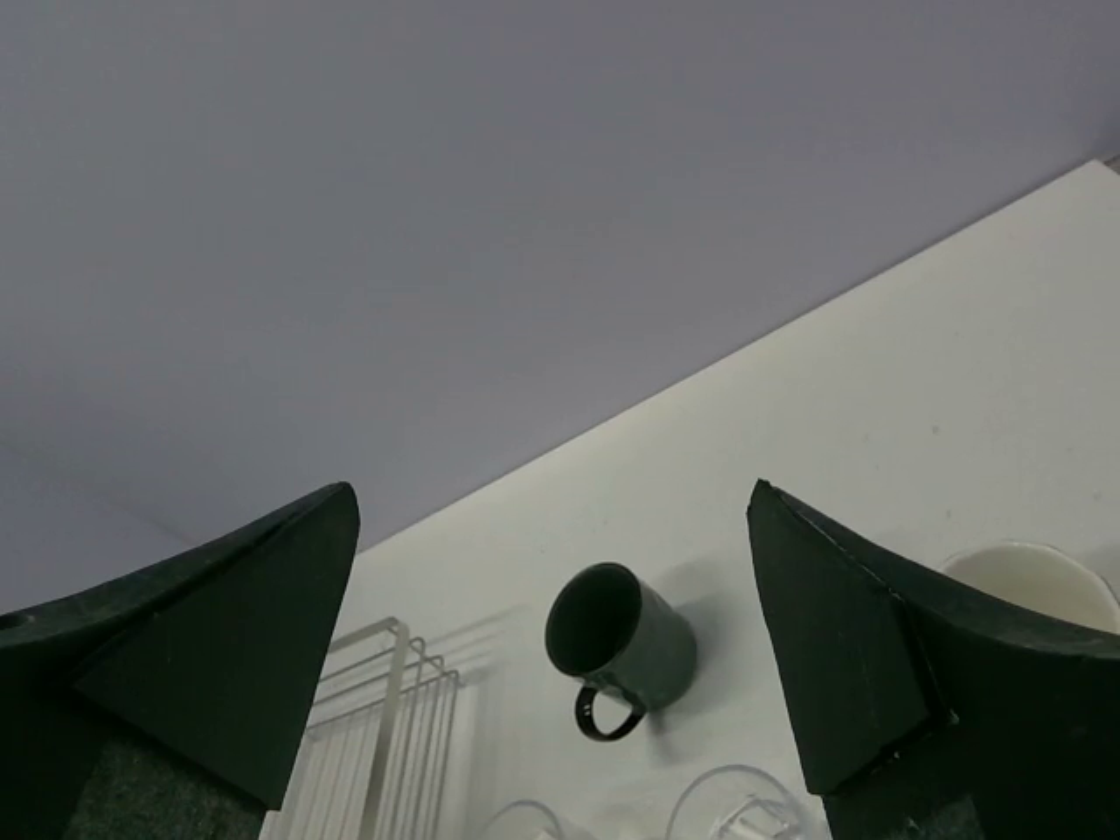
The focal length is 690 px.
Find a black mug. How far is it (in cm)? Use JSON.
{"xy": [636, 655], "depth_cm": 48.2}
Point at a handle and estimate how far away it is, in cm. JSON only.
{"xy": [585, 700], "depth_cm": 48.1}
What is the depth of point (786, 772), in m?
0.440
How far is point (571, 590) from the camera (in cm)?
54.8
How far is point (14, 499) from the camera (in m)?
0.831
